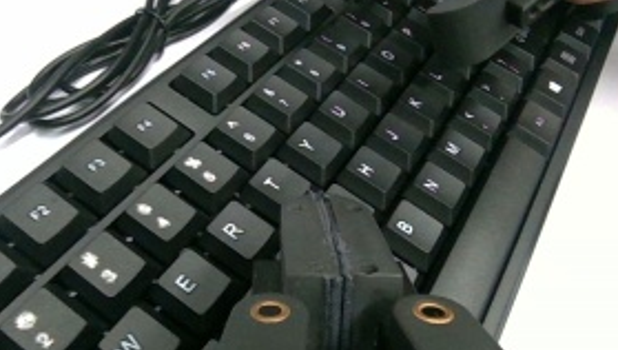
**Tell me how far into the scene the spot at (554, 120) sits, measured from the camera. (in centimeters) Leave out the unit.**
18.5

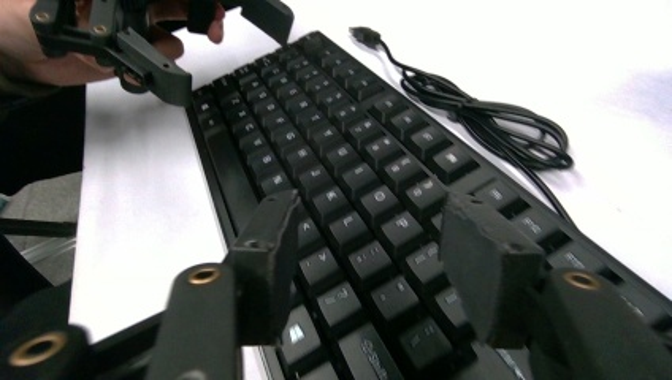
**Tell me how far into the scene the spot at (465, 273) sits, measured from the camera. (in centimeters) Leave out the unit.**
8.4

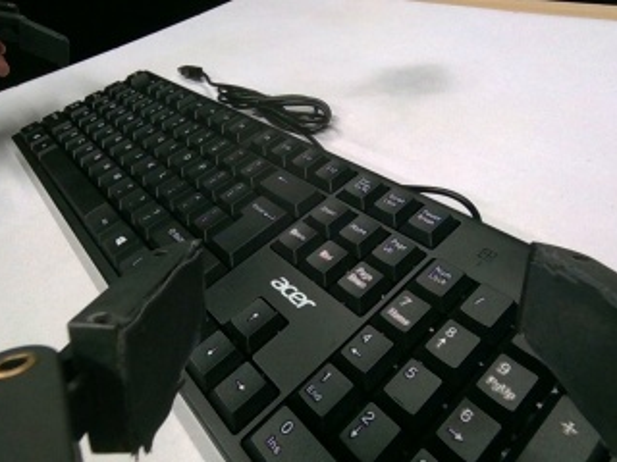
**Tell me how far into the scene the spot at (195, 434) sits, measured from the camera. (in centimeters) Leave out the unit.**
14.4

